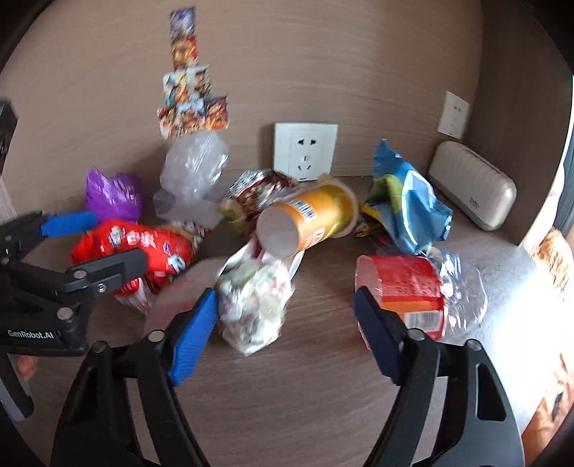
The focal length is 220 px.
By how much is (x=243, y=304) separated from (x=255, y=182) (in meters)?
0.108

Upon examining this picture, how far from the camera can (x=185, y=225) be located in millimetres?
196

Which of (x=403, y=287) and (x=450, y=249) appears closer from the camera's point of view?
(x=403, y=287)

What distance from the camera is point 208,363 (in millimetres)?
125

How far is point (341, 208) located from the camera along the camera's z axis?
18.5 centimetres

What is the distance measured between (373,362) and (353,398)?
3.1 cm

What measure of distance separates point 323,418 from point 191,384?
8.8 cm

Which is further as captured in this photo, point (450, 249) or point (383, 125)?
point (383, 125)

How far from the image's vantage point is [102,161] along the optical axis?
203 millimetres

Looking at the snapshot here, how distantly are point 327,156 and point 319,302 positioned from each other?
0.204 m

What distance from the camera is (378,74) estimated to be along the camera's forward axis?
0.220m

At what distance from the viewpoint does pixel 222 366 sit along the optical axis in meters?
0.124

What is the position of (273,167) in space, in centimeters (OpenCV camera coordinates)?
(-1.7, -9.0, 28.2)

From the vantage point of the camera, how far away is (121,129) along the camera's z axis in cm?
18.8

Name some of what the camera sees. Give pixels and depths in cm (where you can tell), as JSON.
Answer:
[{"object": "wall socket", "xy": [305, 151], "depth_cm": 27.3}, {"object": "beige case", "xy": [474, 190]}]

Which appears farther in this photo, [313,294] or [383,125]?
[383,125]

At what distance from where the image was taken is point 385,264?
142mm

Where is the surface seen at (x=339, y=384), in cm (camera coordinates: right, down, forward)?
(3.5, 9.8, 11.9)
